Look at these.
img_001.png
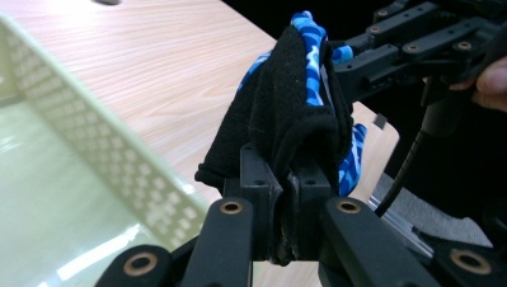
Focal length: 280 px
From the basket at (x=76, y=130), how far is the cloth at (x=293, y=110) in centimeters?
21.3cm

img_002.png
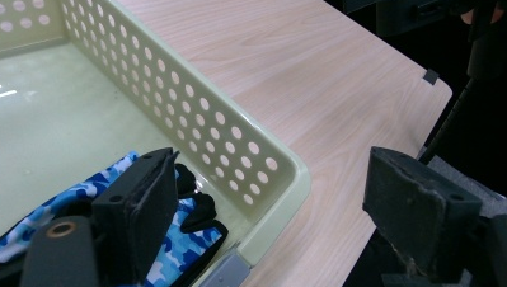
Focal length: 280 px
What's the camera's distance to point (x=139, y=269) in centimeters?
6.3cm

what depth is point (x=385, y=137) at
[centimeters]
33.2cm

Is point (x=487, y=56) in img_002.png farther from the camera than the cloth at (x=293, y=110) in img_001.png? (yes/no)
yes

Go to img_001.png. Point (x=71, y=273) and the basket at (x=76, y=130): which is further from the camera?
the basket at (x=76, y=130)

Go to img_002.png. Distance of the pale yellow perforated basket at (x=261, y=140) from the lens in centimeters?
16.5cm

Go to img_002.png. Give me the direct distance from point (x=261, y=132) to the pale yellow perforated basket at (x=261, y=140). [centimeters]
0.5cm

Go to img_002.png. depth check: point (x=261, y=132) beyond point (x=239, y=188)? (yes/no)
no

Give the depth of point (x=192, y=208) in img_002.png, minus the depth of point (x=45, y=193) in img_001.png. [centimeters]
-3.4cm

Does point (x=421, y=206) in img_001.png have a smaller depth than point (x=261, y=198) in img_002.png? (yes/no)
no

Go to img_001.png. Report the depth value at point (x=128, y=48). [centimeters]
38.2cm

